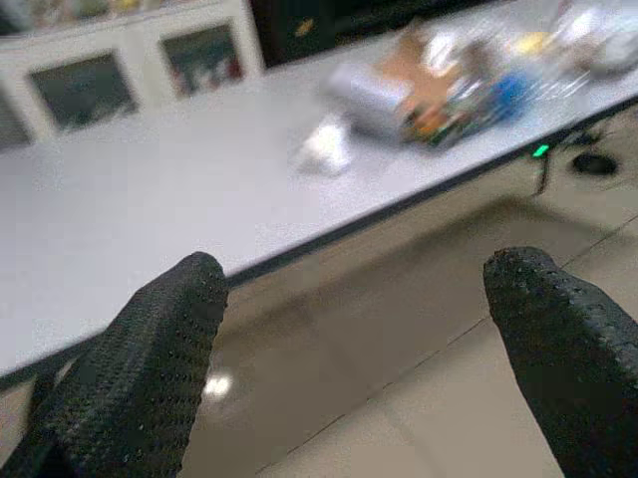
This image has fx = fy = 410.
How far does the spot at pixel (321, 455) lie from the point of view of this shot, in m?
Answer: 0.841 m
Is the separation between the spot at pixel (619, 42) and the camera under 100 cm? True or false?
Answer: true
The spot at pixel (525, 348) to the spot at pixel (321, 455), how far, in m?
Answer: 0.873 m
